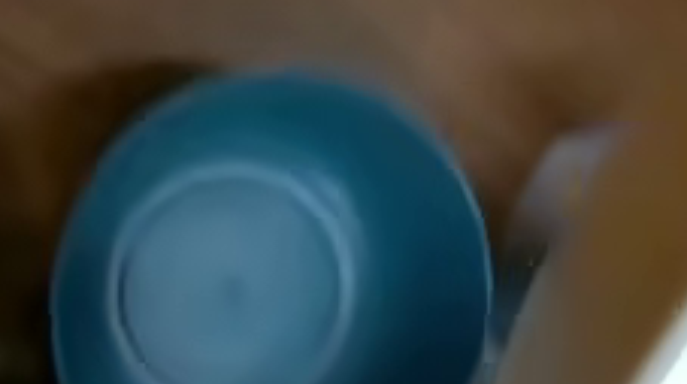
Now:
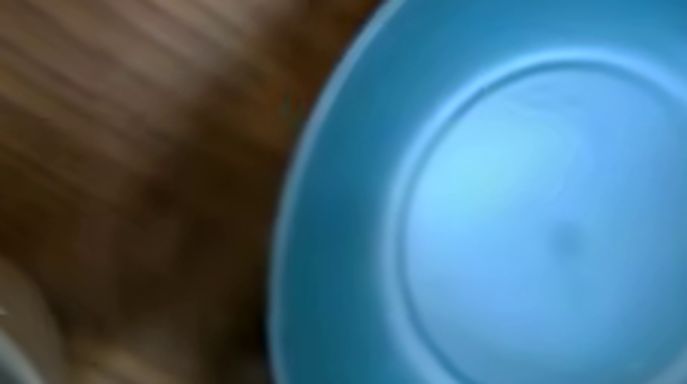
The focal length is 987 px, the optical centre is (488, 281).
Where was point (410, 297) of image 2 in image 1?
[125, 321]
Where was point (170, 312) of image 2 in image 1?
out of view
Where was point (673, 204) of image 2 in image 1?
[303, 270]
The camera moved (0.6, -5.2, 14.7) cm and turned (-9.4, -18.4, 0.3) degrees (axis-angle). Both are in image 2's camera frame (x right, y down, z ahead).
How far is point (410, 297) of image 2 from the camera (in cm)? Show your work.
Same point in image 1: (125, 321)
Lens distortion: small
Without the rotation = (125, 321) rotated by (9.4, 18.4, -0.3) degrees = (456, 161)
Shift in y = 161 - 297 = -136 px
Pixels from centre = 161 - 281 = -120 px
Depth = (focal length * move down - pixels from centre * move ahead) / shift = (987 * (-5.2) - (-120) * 14.7) / (-136) = (-5132.4 - (-1764)) / (-136) = -3368.4 / (-136) = 24.8 cm
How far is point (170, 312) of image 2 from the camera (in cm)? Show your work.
Same point in image 1: out of view, so can't triangulate
Estimated depth: about 23.7 cm
